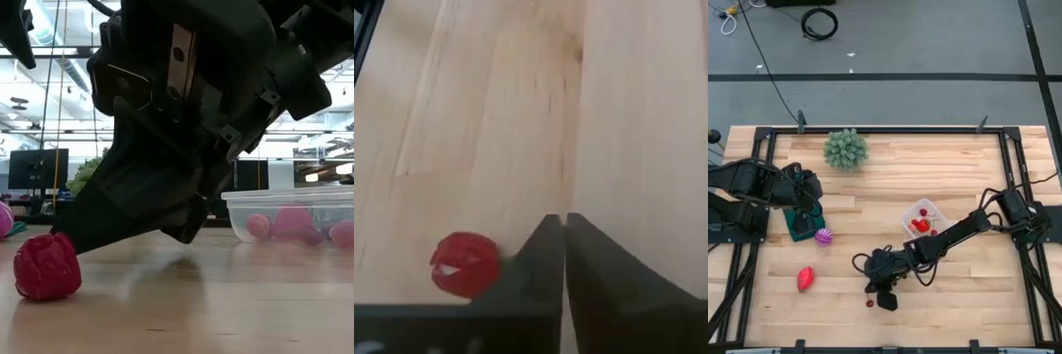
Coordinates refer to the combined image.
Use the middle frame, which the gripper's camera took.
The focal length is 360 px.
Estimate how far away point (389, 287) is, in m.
0.150
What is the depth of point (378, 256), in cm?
16.0
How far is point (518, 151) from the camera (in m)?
0.150
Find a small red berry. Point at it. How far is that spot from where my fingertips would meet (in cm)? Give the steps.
Where the fingertips would meet: at (566, 226), depth: about 10.9 cm
Small red berry: at (465, 264), depth: about 12.1 cm
Forward = object depth - fingertip depth = 12.1 - 10.9 = 1.2 cm
Right of the fingertips: about -3.3 cm
Down from the fingertips: about 1.5 cm
Total distance = sqrt(forward^2 + right^2 + down^2) = sqrt(1.2^2 + (-3.3)^2 + 1.5^2) = 3.8 cm
